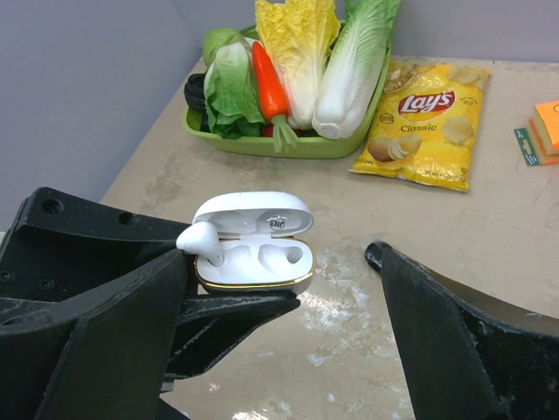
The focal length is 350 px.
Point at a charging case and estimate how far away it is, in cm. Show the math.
Position in the image: (257, 223)
Opposite edges: (254, 192), (254, 290)
Size in pixels = 290 - 192 = 98 px
True size ≈ 4.2 cm
Depth = focal length × true size / size in pixels = 350 × 4.2 / 98 = 15.0 cm
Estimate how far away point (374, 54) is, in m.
0.490
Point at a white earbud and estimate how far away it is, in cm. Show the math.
Position in the image: (198, 240)
Opposite edges: (184, 231), (221, 248)
Size in pixels = √((221 - 184)² + (248 - 231)²) = 41 px
True size ≈ 1.7 cm
Depth = focal length × true size / size in pixels = 350 × 1.7 / 41 = 14.5 cm
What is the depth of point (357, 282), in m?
0.476
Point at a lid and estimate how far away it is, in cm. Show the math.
Position in the image: (274, 213)
Opposite edges: (194, 216), (310, 212)
Size in pixels = √((310 - 194)² + (216 - 212)²) = 116 px
True size ≈ 5.0 cm
Depth = focal length × true size / size in pixels = 350 × 5.0 / 116 = 15.1 cm
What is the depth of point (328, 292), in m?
0.482
